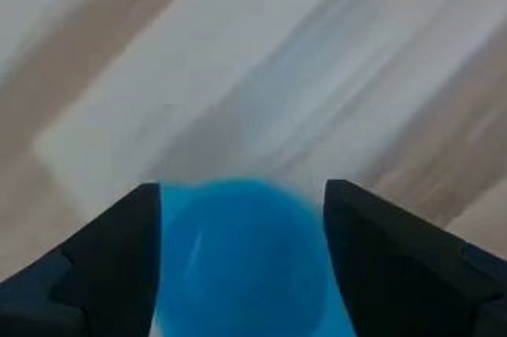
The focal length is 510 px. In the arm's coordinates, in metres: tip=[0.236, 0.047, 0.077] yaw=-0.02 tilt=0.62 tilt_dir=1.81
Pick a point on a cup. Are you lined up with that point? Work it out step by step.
Cup: at (235, 260)
Where the gripper would land if it went straight down: (267, 224)
Error right in the image ≈ -0.014 m
Error up in the image ≈ -0.015 m
Image right, in the arm's axes = (cos(yaw), sin(yaw)) = (cos(-0.02), sin(-0.02)) = (1.000, -0.020)
Image up, in the arm's axes = (-sin(yaw), cos(yaw)) = (0.020, 1.000)
Move = error right × image right + error up × image up = -0.014 × (1.000, -0.020) + (-0.015) × (0.020, 1.000) = (-0.014, -0.015) m
New position = tip + move = (0.236, 0.047) + (-0.014, -0.015) = (0.222, 0.032) m
Distance to move = √((-0.014)² + (-0.015)²) = 0.021 m
Lined up (within 0.02 m)? 0.021 ≥ 0.02, so no
